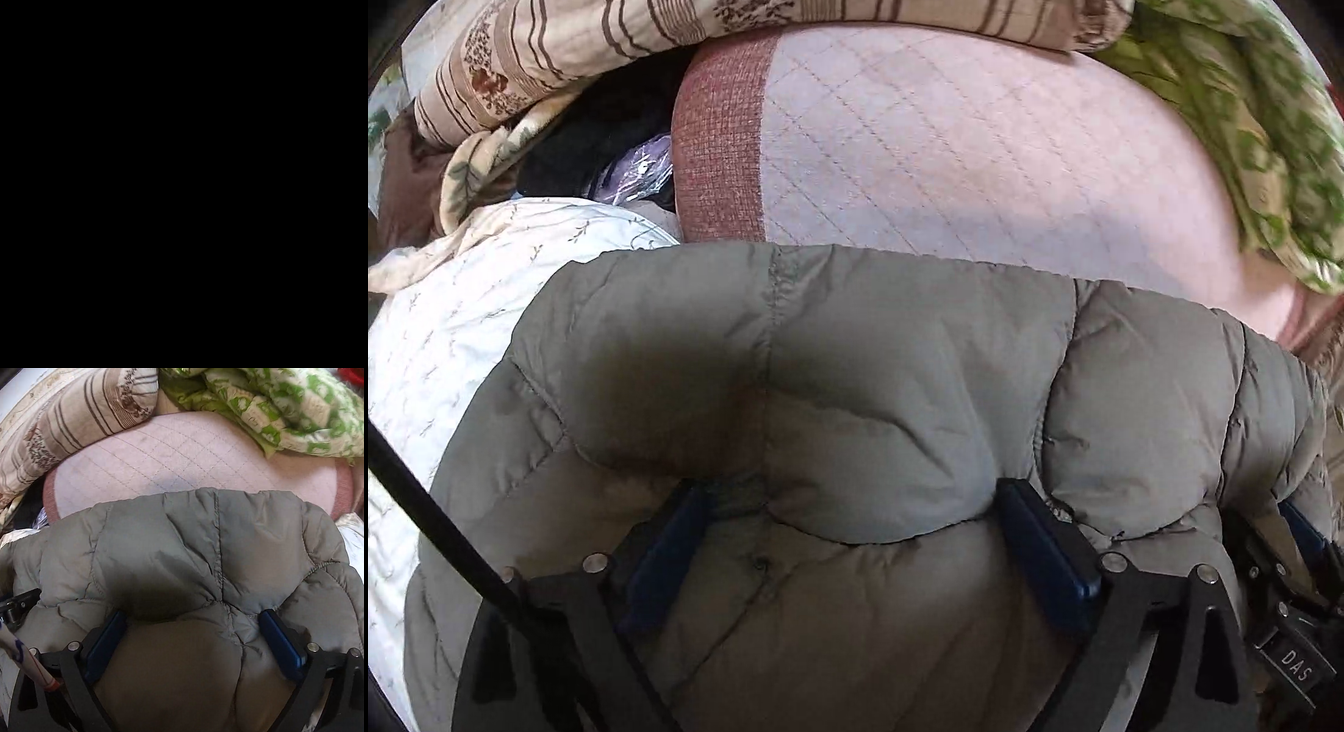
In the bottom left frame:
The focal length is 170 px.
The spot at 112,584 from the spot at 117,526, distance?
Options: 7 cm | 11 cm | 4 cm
4 cm

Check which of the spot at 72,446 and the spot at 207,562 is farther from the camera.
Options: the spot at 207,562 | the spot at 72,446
the spot at 72,446

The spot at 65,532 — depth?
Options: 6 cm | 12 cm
12 cm

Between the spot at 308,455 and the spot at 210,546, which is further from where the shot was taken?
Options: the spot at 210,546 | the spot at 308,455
the spot at 308,455

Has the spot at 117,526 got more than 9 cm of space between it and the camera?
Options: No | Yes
Yes

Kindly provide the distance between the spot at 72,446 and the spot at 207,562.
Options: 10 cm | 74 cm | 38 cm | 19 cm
38 cm

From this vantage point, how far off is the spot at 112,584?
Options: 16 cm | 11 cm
11 cm

